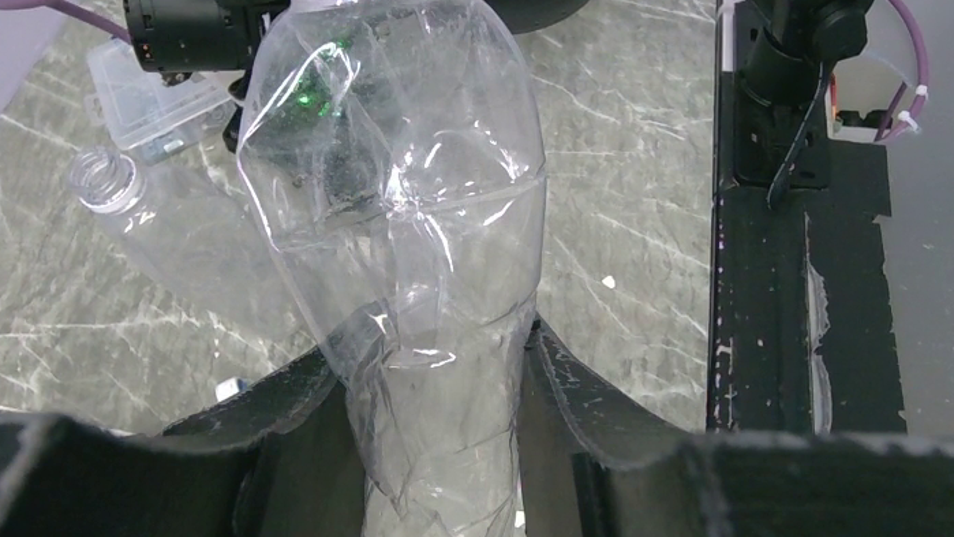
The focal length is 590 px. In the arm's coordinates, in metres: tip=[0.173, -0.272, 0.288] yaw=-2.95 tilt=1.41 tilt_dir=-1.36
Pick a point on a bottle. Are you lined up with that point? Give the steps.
Bottle: pixel (389, 155)
Spot straight below the gripper: (450, 320)
Gap right in the picture ≈ -0.001 m
Gap up in the picture ≈ 0.006 m
Picture right, in the arm's axes = (cos(yaw), sin(yaw)) = (cos(-2.95), sin(-2.95)) = (-0.982, -0.190)
Picture up, in the arm's axes = (-sin(yaw), cos(yaw)) = (0.190, -0.982)
Move = gap right × picture right + gap up × picture up = -0.001 × (-0.982, -0.190) + 0.006 × (0.190, -0.982) = (0.002, -0.006) m
New position = tip + move = (0.173, -0.272) + (0.002, -0.006) = (0.175, -0.278) m
Length of the move = √(0.002² + (-0.006)²) = 0.006 m
Lined up (within 0.02 m)? 0.006 < 0.02, so yes
